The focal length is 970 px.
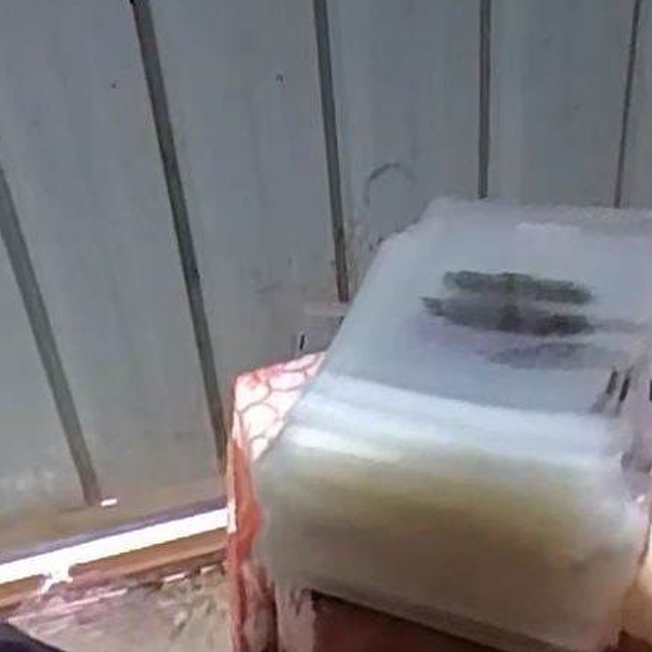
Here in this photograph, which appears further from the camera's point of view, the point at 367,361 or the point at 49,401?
the point at 49,401

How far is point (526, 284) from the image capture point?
0.482 meters

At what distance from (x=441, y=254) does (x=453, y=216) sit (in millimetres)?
37

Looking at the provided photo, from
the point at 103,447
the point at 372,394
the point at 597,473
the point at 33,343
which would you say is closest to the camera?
the point at 597,473

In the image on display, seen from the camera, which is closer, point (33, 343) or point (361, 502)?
point (361, 502)

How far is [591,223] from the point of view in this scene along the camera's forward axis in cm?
54.0

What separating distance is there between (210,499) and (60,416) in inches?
11.59

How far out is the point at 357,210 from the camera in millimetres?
1559

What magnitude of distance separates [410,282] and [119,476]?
3.557ft

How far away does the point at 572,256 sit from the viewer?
525 mm

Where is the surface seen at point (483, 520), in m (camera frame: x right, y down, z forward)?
(0.061, 0.075, 0.378)

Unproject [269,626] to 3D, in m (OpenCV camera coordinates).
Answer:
(-0.028, 0.146, 0.474)

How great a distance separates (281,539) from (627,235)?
25.8 centimetres

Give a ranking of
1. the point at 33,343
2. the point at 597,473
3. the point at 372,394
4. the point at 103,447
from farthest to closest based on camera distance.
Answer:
the point at 103,447
the point at 33,343
the point at 372,394
the point at 597,473

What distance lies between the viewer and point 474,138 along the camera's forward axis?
1865 mm

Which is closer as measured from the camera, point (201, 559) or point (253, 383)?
point (253, 383)

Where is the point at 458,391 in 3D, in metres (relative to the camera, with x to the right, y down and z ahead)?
(0.057, 0.028, 0.424)

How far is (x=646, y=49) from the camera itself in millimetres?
1610

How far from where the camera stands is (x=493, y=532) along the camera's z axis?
0.375 meters

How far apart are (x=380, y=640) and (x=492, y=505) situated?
6.7cm

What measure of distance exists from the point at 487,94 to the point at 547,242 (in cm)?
133.3

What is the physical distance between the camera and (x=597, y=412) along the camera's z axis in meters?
0.403

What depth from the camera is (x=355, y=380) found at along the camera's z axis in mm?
435
